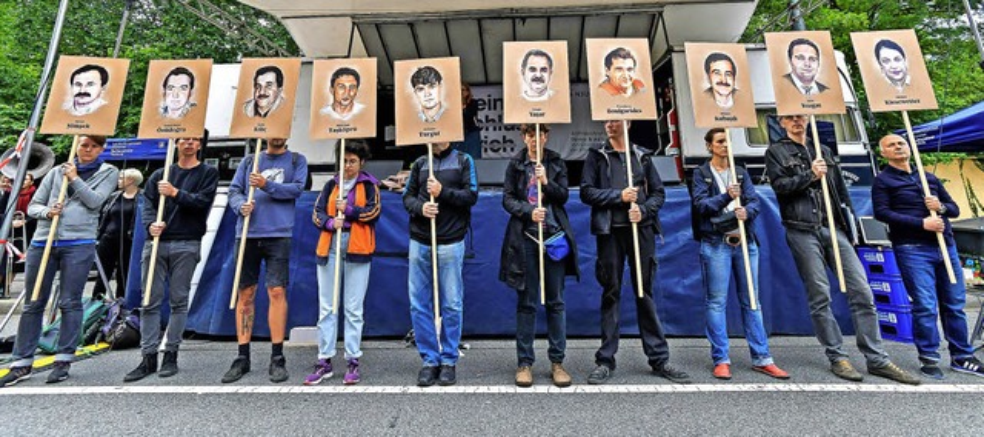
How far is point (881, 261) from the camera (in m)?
4.086
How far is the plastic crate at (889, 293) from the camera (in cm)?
399.6
